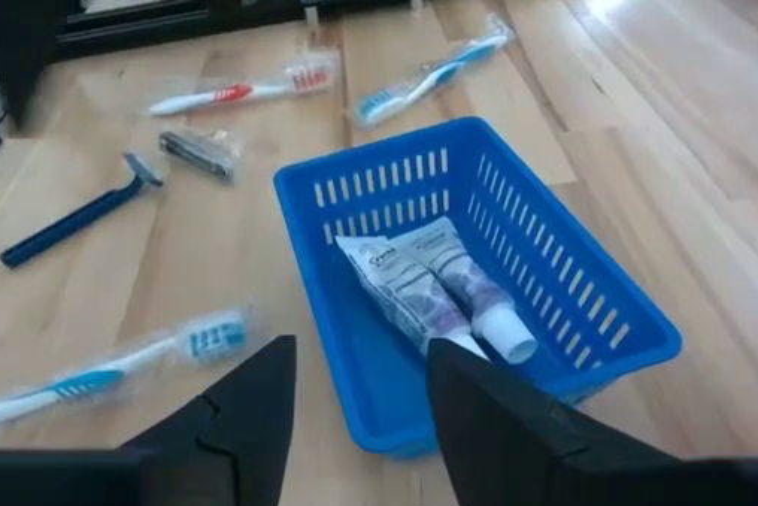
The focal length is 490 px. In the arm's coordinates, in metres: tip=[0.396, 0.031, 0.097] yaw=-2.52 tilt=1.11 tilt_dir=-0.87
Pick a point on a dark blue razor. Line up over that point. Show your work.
Dark blue razor: at (81, 223)
Spot straight below the gripper: (387, 447)
Offset right in the image ≈ -0.197 m
Offset up in the image ≈ 0.188 m
Image right, in the arm's axes = (cos(yaw), sin(yaw)) = (cos(-2.52), sin(-2.52)) = (-0.813, -0.582)
Image up, in the arm's axes = (-sin(yaw), cos(yaw)) = (0.582, -0.813)
Move = offset right × image right + offset up × image up = -0.197 × (-0.813, -0.582) + 0.188 × (0.582, -0.813) = (0.270, -0.038) m
New position = tip + move = (0.396, 0.031) + (0.270, -0.038) = (0.666, -0.007) m
Distance to move = √(0.270² + (-0.038)²) = 0.273 m
Already lined up (within 0.02 m)? 0.273 ≥ 0.02, so no
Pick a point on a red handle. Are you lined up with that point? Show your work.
Red handle: at (243, 90)
Spot straight below the gripper: (387, 447)
Offset right in the image ≈ -0.095 m
Offset up in the image ≈ 0.328 m
Image right, in the arm's axes = (cos(yaw), sin(yaw)) = (cos(-2.52), sin(-2.52)) = (-0.813, -0.582)
Image up, in the arm's axes = (-sin(yaw), cos(yaw)) = (0.582, -0.813)
Move = offset right × image right + offset up × image up = -0.095 × (-0.813, -0.582) + 0.328 × (0.582, -0.813) = (0.268, -0.211) m
New position = tip + move = (0.396, 0.031) + (0.268, -0.211) = (0.664, -0.180) m
Distance to move = √(0.268² + (-0.211)²) = 0.341 m
Lined up (within 0.02 m)? 0.341 ≥ 0.02, so no
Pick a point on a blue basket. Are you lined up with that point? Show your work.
Blue basket: at (599, 305)
Spot straight below the gripper: (387, 447)
Offset right in the image ≈ 0.087 m
Offset up in the image ≈ 0.057 m
Image right, in the arm's axes = (cos(yaw), sin(yaw)) = (cos(-2.52), sin(-2.52)) = (-0.813, -0.582)
Image up, in the arm's axes = (-sin(yaw), cos(yaw)) = (0.582, -0.813)
Move = offset right × image right + offset up × image up = 0.087 × (-0.813, -0.582) + 0.057 × (0.582, -0.813) = (-0.038, -0.097) m
New position = tip + move = (0.396, 0.031) + (-0.038, -0.097) = (0.358, -0.066) m
Distance to move = √((-0.038)² + (-0.097)²) = 0.104 m
Lined up (within 0.02 m)? 0.104 ≥ 0.02, so no
